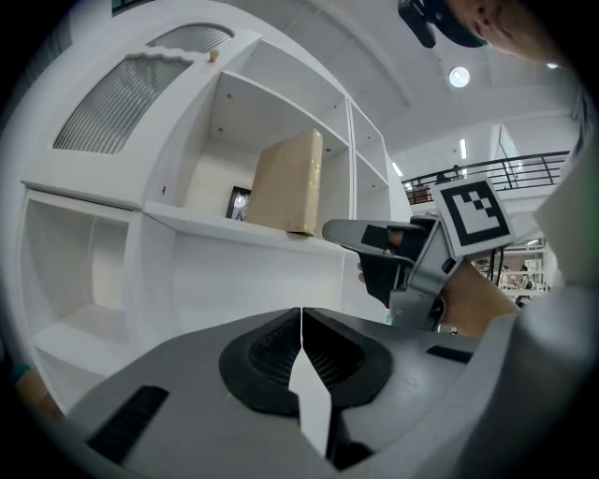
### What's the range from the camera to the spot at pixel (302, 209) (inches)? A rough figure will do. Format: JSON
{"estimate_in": 9}

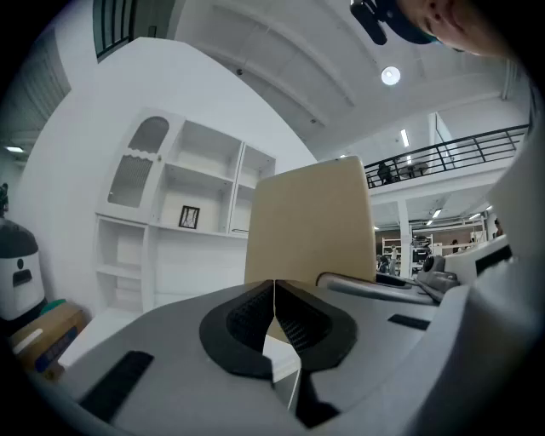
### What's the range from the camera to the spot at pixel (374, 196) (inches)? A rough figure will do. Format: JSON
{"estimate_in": 115}

